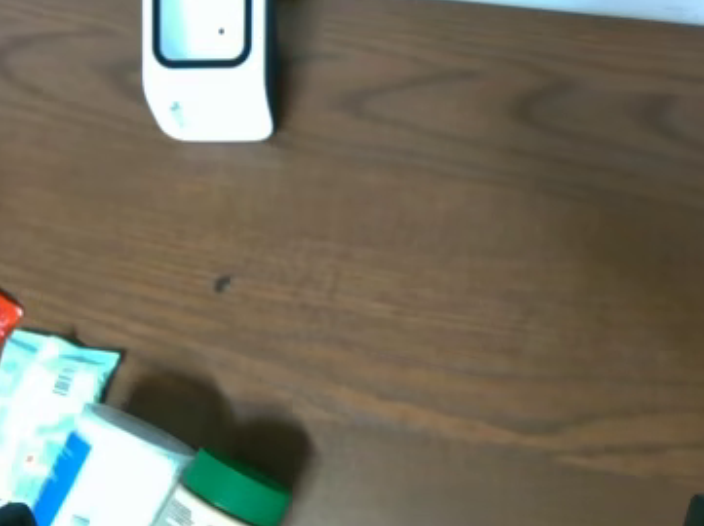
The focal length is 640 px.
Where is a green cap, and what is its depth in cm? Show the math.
Pixel: (234, 489)
Opposite edges: (189, 466), (283, 513)
Span in pixels = √((283 − 189)² + (513 − 466)²) = 105 px
Physical span ≈ 6.4 cm
Distance = focal length × physical span / span in pixels = 640 × 6.4 / 105 = 39.0 cm
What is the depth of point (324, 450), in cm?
43.7
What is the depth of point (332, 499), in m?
0.428
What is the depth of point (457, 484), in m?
0.424
